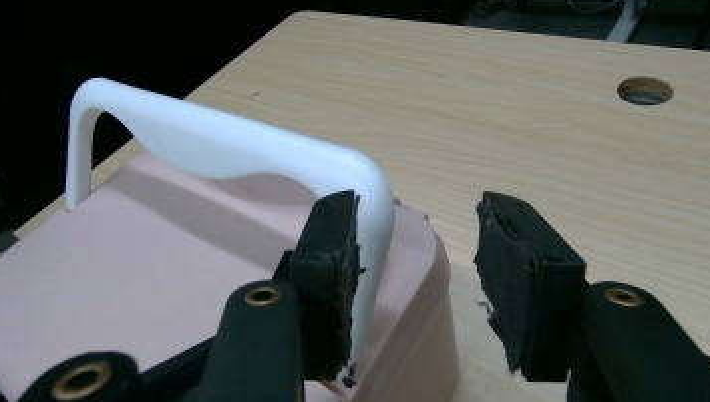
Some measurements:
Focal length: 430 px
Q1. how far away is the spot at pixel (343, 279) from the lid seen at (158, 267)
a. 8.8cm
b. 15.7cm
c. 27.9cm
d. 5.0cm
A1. b. 15.7cm

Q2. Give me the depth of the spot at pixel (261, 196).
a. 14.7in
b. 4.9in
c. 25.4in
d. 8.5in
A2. d. 8.5in

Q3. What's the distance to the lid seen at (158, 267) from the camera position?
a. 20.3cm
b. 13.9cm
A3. a. 20.3cm

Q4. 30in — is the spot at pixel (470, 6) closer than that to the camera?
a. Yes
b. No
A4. b. No

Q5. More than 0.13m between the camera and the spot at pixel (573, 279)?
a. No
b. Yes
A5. a. No

